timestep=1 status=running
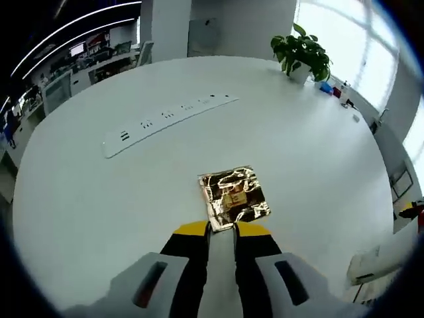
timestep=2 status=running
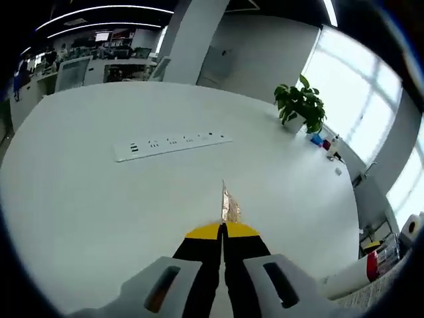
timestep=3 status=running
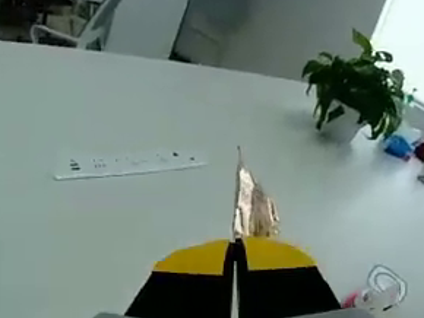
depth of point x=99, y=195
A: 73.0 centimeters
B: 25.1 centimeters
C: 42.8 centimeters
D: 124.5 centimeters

C

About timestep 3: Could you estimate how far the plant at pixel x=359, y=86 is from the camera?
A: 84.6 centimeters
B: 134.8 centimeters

A

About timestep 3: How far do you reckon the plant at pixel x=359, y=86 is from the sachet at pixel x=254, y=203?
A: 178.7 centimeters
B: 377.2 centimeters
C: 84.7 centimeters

C

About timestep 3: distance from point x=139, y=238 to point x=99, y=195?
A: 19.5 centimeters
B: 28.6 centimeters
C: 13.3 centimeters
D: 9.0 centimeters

D

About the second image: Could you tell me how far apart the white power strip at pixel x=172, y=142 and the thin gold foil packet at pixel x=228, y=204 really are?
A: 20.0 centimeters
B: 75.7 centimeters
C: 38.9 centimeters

A

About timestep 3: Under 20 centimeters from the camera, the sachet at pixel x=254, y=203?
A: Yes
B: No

A

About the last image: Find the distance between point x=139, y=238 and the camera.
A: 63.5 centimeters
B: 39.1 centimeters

B

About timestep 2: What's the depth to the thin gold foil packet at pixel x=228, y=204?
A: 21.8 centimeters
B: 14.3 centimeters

B

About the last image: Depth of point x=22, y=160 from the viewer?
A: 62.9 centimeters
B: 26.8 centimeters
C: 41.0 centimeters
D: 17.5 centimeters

C

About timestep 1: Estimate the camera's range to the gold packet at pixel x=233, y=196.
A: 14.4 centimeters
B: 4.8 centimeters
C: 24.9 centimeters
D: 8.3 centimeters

A

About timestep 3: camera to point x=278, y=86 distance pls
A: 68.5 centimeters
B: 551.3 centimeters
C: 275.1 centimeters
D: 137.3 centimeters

D

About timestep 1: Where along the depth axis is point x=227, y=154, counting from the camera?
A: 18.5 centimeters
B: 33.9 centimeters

A

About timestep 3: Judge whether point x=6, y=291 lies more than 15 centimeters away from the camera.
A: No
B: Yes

B

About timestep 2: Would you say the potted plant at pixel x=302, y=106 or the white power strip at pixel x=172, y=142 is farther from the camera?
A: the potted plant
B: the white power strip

A

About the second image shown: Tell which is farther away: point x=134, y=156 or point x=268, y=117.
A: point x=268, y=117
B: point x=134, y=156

A

